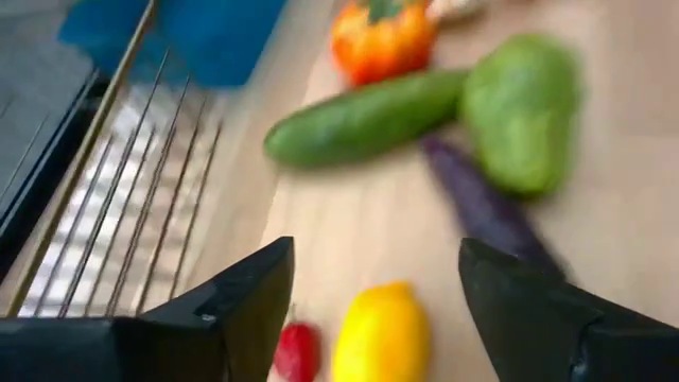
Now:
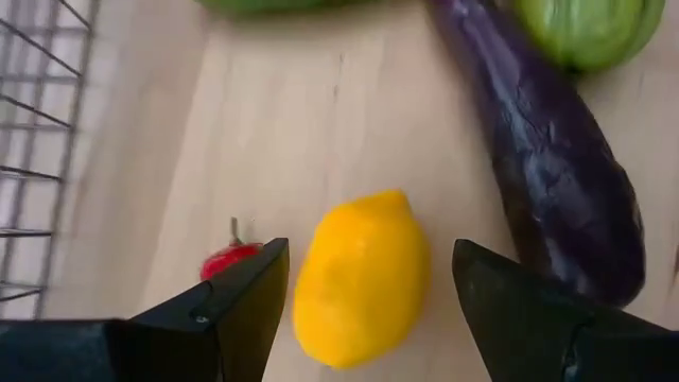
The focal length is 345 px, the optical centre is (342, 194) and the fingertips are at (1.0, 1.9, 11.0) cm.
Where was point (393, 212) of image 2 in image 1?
[402, 294]
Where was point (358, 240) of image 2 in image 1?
[377, 313]
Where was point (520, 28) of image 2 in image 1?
[479, 170]
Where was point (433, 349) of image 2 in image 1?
out of view
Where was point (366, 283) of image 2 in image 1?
[384, 346]
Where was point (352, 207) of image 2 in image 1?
[374, 291]
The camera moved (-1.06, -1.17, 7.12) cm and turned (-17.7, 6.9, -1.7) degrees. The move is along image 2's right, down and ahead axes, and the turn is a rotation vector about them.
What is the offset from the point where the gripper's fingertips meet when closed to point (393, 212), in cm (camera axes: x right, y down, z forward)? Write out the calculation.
In image 1: (402, 294)
Lens distortion: small
Corrected for the turn = (402, 294) rotated by (17.7, -6.9, 1.7) degrees = (357, 185)
Disparity in x = 357 − 393 = -36 px
Pixels from centre = 357 − 342 = 15 px
Depth = (focal length × move right − pixels from centre × move ahead) / disparity = (345 × (-1.06) − 15 × 7.12) / (-36) = (-365.7 − 106.8) / (-36) = -472.5 / (-36) = 13.1 cm
Right of the camera = (x − centre x) × depth / focal length = (393 − 342) × 13.1 / 345 = 1.9 cm
Down from the camera = (y − centre y) × depth / focal length = (212 − 194) × 13.1 / 345 = 0.7 cm
Offset = (right, down, depth) − fingertips = (1.9, 0.7, 13.1) − (1.0, 1.9, 11.0) = (0.9, -1.2, 2.1) cm
Would closing now pinch that exact spot? no
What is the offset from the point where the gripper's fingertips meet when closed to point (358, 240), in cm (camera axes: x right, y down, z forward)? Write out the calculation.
In image 1: (377, 313)
Lens distortion: small
Corrected for the turn = (377, 313) rotated by (17.7, -6.9, 1.7) degrees = (332, 202)
Disparity in y = 202 − 240 = -38 px
Pixels from centre = 202 − 194 = 8 px
Depth = (focal length × move down − pixels from centre × move ahead) / disparity = (345 × (-1.17) − 8 × 7.12) / (-38) = (-403.65 − 56.96) / (-38) = -460.61 / (-38) = 12.1 cm
Right of the camera = (x − centre x) × depth / focal length = (358 − 342) × 12.1 / 345 = 0.6 cm
Down from the camera = (y − centre y) × depth / focal length = (240 − 194) × 12.1 / 345 = 1.6 cm
Offset = (right, down, depth) − fingertips = (0.6, 1.6, 12.1) − (1.0, 1.9, 11.0) = (-0.4, -0.3, 1.1) cm
Would closing now pinch that exact spot? maybe
